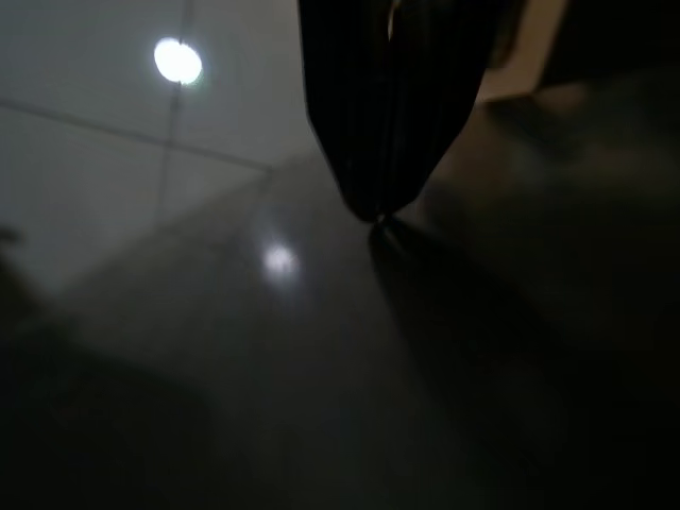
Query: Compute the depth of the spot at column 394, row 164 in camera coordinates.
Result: 8.2cm
